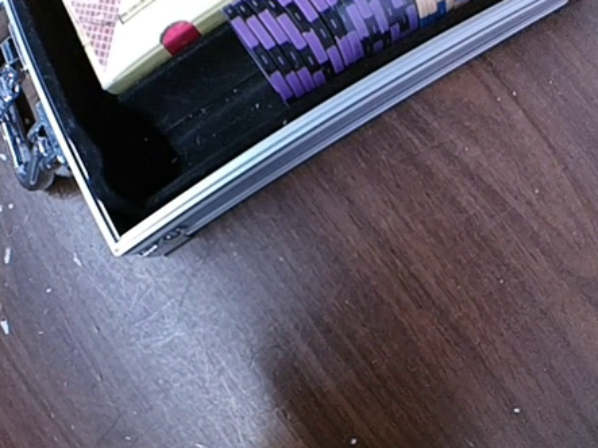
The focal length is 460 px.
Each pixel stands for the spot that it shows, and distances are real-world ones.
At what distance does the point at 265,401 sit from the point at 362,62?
0.390 ft

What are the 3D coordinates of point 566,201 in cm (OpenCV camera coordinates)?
(9.6, -1.0, 14.6)

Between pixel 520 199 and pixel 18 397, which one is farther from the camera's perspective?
pixel 18 397

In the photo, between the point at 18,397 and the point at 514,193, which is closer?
the point at 514,193

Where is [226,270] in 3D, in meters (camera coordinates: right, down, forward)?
(-0.026, 0.017, 0.162)

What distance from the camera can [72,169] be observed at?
0.137 metres

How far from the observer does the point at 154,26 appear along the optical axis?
5.75 inches

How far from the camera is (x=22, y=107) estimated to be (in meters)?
0.181

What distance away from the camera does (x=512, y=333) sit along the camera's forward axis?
14.5 cm

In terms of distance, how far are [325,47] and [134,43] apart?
7.0cm

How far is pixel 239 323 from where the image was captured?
6.29 inches

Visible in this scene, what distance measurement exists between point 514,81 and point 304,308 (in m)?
0.114

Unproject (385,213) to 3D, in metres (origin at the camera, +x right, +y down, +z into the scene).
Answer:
(0.030, -0.004, 0.156)

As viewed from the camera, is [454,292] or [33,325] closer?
[454,292]

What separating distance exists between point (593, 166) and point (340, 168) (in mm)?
95

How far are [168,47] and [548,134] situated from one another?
13.8 cm

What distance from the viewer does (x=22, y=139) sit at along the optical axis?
0.568 feet

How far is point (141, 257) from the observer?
16.8 centimetres

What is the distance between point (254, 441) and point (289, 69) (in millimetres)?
128

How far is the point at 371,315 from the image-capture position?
15.3 cm

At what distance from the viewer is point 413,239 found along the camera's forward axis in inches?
6.04
